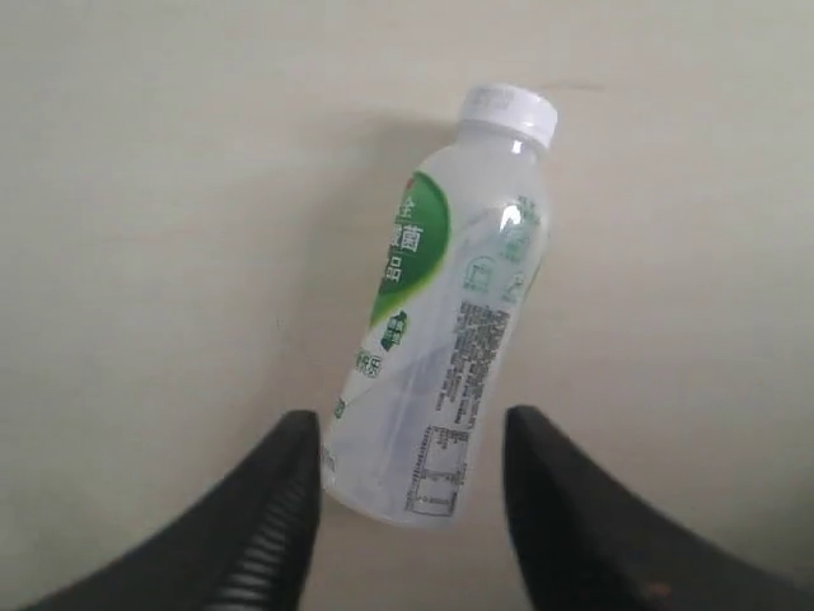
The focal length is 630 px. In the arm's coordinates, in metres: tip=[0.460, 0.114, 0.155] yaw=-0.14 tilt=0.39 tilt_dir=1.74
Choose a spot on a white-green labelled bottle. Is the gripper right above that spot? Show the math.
White-green labelled bottle: pixel (445, 317)
Going straight down, the gripper lands at: (442, 374)
Offset right in the picture ≈ 0.001 m
Offset up in the picture ≈ 0.021 m
Picture right, in the arm's axes = (cos(yaw), sin(yaw)) = (cos(-0.14), sin(-0.14)) = (0.990, -0.140)
Picture up, in the arm's axes = (-sin(yaw), cos(yaw)) = (0.140, 0.990)
Move = offset right × picture right + offset up × picture up = 0.001 × (0.990, -0.140) + 0.021 × (0.140, 0.990) = (0.004, 0.021) m
Goal = tip + move = (0.460, 0.114) + (0.004, 0.021) = (0.464, 0.135) m
Length of the move = √(0.004² + 0.021²) = 0.021 m
Lined up (within 0.02 m)? 0.021 ≥ 0.02, so no
